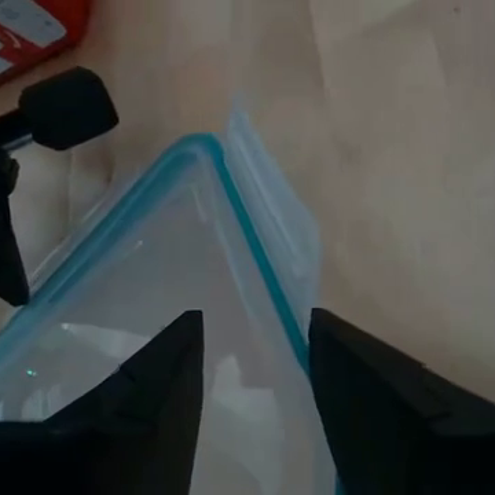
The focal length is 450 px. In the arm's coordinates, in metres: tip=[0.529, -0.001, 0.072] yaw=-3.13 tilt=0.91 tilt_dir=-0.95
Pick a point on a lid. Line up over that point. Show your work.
Lid: at (197, 241)
Where the gripper would land: (347, 353)
Offset right in the picture: about -0.067 m
Offset up in the picture: about 0.057 m
Picture right, in the arm's axes = (cos(yaw), sin(yaw)) = (cos(-3.13), sin(-3.13)) = (-1.000, -0.012)
Picture up, in the arm's axes = (-sin(yaw), cos(yaw)) = (0.012, -1.000)
Move = offset right * picture right + offset up * picture up = -0.067 * (-1.000, -0.012) + 0.057 * (0.012, -1.000) = (0.068, -0.056) m
Goal = tip + move = (0.529, -0.001) + (0.068, -0.056) = (0.597, -0.057) m
Length of the move = sqrt(0.068^2 + (-0.056)^2) = 0.088 m
Lined up already (within 0.02 m)? 0.088 >= 0.02, so no
